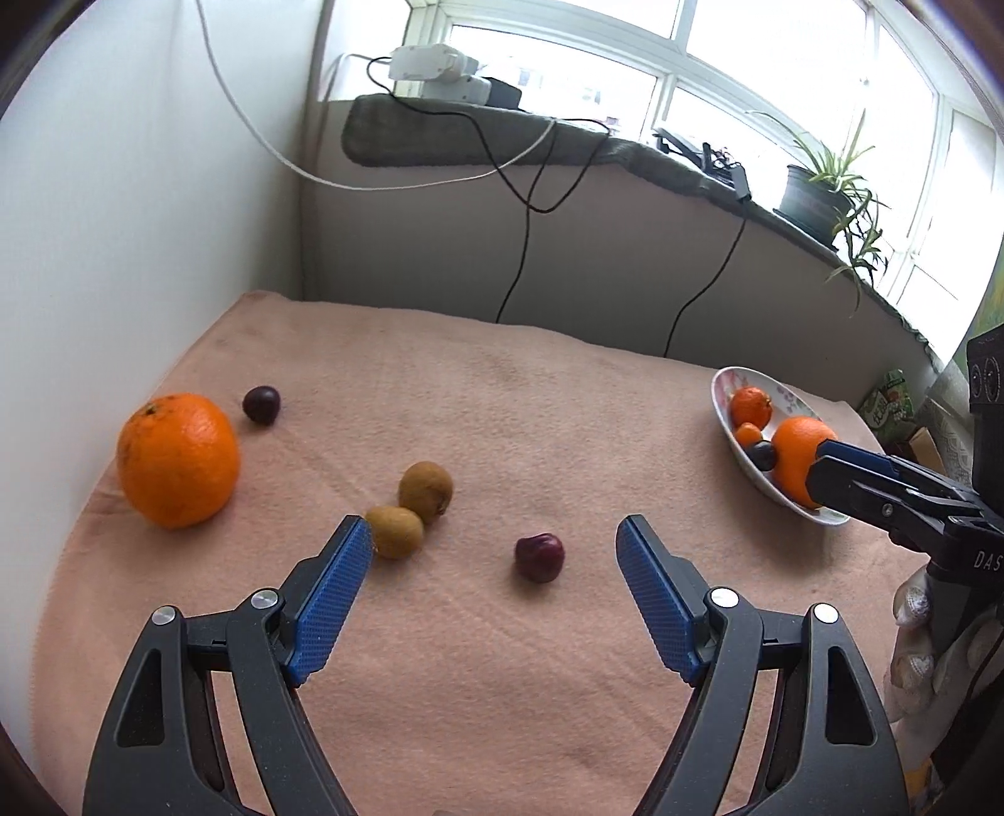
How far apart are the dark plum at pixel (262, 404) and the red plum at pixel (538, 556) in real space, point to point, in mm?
Looks like 178 mm.
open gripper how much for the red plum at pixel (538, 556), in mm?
I'd estimate 24 mm.
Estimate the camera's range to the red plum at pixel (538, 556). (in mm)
168 mm or so.
